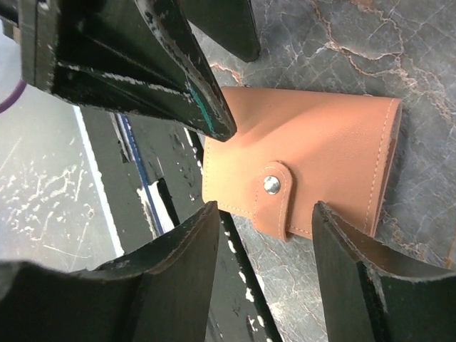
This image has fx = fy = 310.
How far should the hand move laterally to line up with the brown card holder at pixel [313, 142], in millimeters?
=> right: 23
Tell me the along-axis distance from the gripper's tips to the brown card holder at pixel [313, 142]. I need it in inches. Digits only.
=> 1
